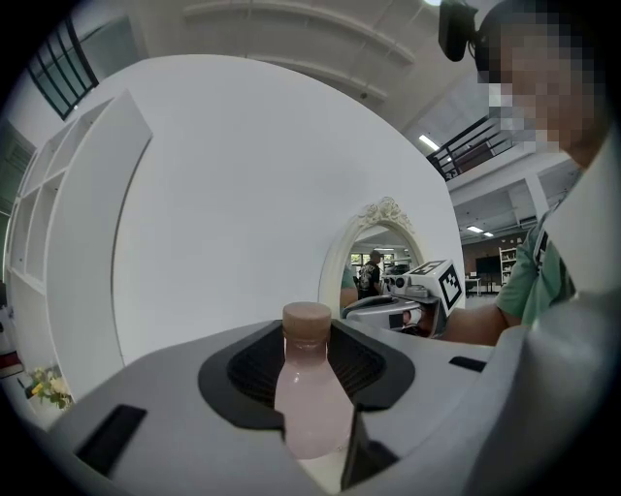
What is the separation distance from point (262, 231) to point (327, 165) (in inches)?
14.52

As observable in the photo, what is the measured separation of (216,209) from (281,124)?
46.2 cm

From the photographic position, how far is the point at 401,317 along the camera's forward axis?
0.166m

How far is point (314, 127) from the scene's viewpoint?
560 mm

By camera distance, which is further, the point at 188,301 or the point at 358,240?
the point at 358,240

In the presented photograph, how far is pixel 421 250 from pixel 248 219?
695 mm

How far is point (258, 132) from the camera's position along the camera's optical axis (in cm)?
47.7

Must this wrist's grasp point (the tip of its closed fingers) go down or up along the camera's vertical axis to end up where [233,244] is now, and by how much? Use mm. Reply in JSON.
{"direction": "up", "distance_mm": 64}

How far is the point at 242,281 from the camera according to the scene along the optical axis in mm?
385

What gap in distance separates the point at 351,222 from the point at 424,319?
1.174 ft

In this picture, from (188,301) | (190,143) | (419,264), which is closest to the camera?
(188,301)

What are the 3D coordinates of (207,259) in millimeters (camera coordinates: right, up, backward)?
(-289, -31, -367)

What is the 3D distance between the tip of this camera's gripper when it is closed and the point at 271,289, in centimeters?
32.2

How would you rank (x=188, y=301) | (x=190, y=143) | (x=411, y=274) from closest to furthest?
(x=411, y=274), (x=188, y=301), (x=190, y=143)

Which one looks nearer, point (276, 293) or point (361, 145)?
point (276, 293)

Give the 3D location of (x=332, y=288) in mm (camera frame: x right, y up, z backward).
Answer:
(67, -115, -409)

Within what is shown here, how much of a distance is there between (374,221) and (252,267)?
427 mm

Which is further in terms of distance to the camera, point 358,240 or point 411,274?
point 358,240

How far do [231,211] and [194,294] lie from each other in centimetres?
26.6

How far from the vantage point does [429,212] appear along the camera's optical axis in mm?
697

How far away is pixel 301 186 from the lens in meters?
0.485

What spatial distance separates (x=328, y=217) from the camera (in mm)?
494

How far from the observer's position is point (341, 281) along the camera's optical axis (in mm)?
418

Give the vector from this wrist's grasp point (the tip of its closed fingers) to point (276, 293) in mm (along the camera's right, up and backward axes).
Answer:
(-103, -76, -296)

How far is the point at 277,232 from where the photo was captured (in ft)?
1.434

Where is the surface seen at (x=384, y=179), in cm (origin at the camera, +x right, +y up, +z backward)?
(36.4, 33.1, -62.2)

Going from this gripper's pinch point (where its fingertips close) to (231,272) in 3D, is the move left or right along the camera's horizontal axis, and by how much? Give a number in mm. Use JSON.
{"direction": "left", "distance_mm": 226}
